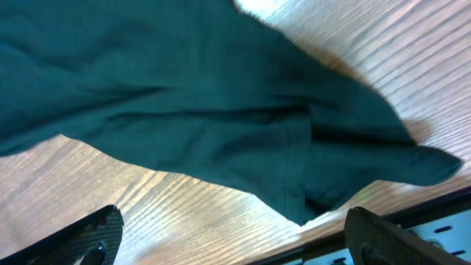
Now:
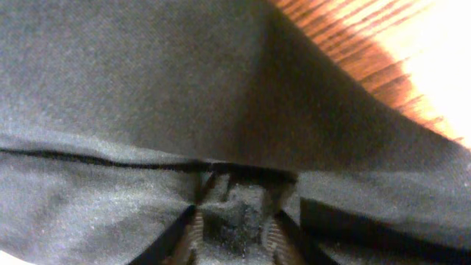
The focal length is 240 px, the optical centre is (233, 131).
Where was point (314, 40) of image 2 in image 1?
[306, 52]
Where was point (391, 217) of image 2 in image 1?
[351, 126]
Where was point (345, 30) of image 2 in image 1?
[317, 47]
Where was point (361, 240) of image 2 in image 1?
[340, 140]
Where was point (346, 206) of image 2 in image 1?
[331, 123]
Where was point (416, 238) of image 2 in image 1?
[365, 137]
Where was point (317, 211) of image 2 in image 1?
[318, 128]
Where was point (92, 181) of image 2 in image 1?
[215, 122]
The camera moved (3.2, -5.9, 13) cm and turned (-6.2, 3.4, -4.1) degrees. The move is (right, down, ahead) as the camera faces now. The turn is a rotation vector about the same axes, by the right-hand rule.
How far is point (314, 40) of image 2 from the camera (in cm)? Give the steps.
In image 1: (306, 52)
Lens distortion: small
Without the rotation = (306, 52) rotated by (6.2, -3.4, 4.1) degrees = (300, 29)
Parallax in x = 300 − 314 = -14 px
Pixels from centre = 300 − 233 = 67 px
Depth = (focal length × move right − pixels from centre × move ahead) / parallax = (240 × 3.2 − 67 × 13) / (-14) = (768 − 871) / (-14) = -103 / (-14) = 7.4 cm
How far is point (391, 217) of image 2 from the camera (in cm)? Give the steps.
In image 1: (351, 126)
Lens distortion: small
Without the rotation = (351, 126) rotated by (6.2, -3.4, 4.1) degrees = (335, 108)
Parallax in y = 108 − 217 = -109 px
Pixels from centre = 108 − 131 = -23 px
Depth = (focal length × move down − pixels from centre × move ahead) / parallax = (240 × (-5.9) − (-23) × 13) / (-109) = (-1416 − (-299)) / (-109) = -1117 / (-109) = 10.2 cm
